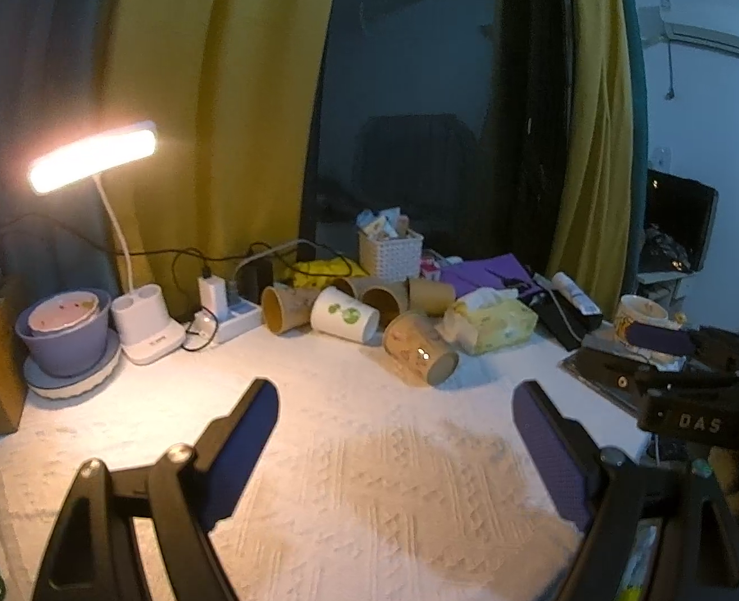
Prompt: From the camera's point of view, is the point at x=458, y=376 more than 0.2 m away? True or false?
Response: true

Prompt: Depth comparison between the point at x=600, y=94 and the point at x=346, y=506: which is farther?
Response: point at x=600, y=94

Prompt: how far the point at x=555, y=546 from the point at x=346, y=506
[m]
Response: 0.184

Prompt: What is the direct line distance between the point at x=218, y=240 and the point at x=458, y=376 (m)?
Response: 0.411

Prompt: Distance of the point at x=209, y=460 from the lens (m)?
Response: 0.076

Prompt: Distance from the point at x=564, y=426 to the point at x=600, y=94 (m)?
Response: 1.222

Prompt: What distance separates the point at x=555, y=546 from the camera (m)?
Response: 0.201

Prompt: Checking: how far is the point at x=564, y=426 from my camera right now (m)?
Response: 0.085

